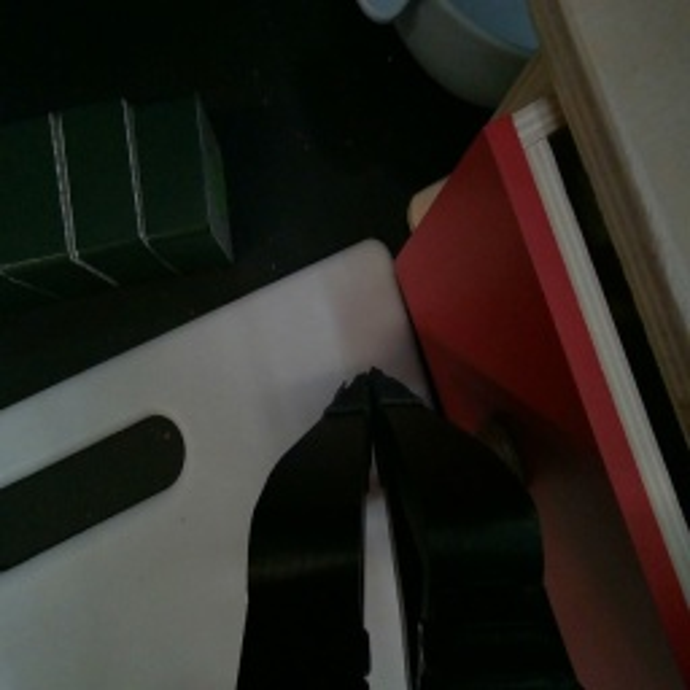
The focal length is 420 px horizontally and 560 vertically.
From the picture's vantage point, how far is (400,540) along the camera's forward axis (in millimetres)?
111

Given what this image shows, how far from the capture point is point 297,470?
0.085 m

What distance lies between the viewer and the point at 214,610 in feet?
0.526

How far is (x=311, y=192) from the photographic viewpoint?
0.171m

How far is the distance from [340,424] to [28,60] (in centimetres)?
16.1

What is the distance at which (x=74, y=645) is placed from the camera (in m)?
0.149

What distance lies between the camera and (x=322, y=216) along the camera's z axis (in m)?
0.171

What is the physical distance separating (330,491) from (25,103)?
166mm

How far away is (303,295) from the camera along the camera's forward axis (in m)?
0.164

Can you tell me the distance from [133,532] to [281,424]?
61 millimetres

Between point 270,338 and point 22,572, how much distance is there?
0.106 metres

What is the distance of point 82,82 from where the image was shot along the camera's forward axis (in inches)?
6.30

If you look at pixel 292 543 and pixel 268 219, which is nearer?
pixel 292 543

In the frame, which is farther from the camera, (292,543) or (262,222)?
(262,222)

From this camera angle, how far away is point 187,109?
0.129 m

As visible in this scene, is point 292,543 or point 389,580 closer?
point 292,543

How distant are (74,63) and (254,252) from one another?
0.087m

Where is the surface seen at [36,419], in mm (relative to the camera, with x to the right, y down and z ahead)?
(-111, 20, 151)

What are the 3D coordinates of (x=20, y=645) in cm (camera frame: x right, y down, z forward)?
(-11.3, 7.9, 14.6)

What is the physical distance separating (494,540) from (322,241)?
11.9cm

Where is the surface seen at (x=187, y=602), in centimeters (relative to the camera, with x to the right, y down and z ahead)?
(-6.0, 7.3, 15.9)
